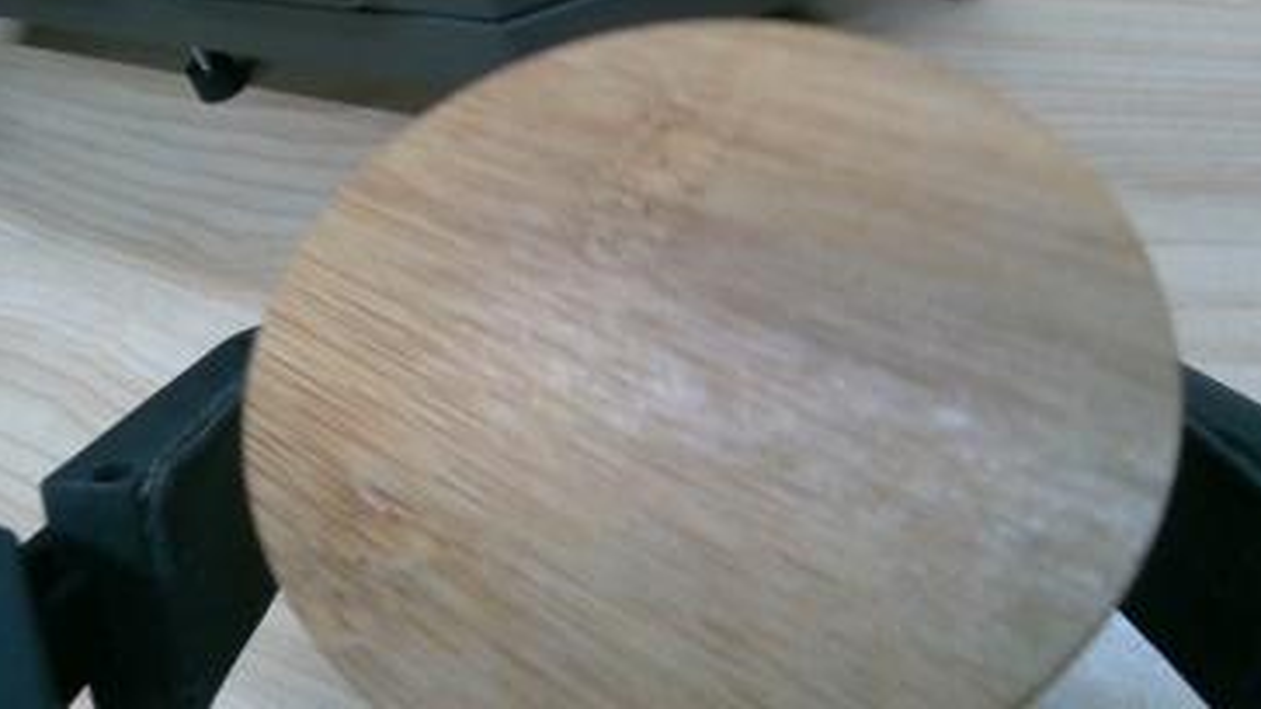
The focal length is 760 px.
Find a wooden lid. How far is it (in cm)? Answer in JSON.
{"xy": [713, 408], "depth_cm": 5.4}
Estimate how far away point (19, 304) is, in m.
0.204
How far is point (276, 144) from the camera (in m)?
0.228
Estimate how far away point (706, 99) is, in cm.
7.0
